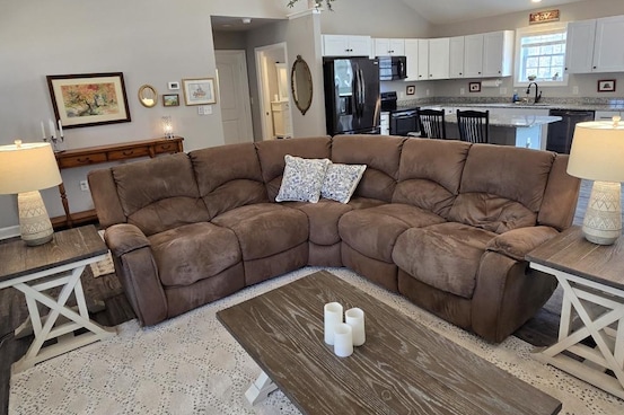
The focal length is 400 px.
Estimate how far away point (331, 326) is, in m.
1.640
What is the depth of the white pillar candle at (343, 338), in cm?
156.6
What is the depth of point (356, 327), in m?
1.615
